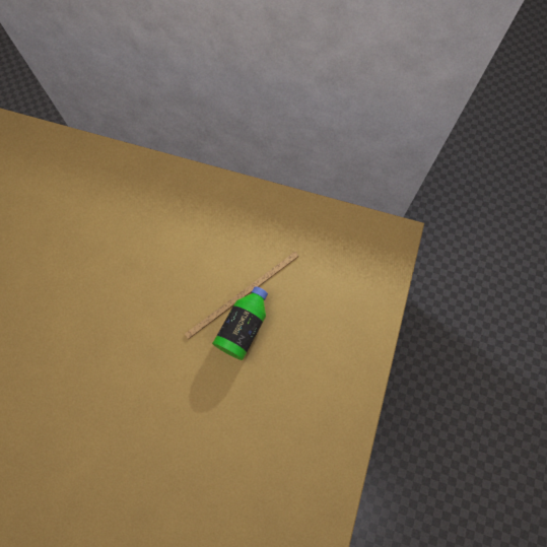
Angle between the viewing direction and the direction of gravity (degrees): 21 degrees
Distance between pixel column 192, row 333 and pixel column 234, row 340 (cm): 10.8 cm
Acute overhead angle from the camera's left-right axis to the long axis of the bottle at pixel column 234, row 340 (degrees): 63 degrees
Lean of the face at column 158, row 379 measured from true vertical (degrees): 90 degrees
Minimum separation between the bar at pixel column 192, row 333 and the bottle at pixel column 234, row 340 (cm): 1.4 cm
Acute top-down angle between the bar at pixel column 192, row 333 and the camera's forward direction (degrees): 52 degrees
